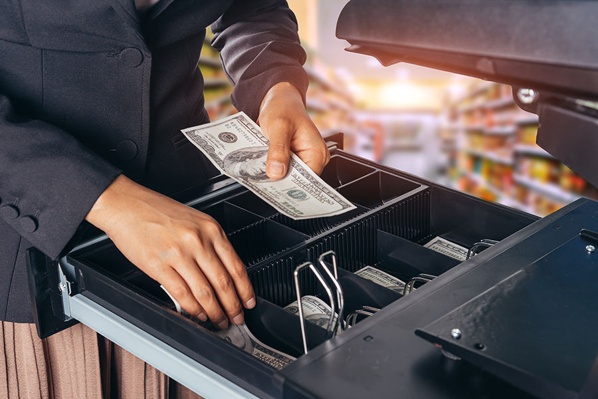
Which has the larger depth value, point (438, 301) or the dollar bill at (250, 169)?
the dollar bill at (250, 169)

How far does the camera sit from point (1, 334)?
75.4 cm

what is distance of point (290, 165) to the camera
79.2 cm

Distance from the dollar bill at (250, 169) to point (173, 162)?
10.3 cm

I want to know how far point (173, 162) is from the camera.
85.6 cm

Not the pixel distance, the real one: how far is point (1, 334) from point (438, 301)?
41.5 cm

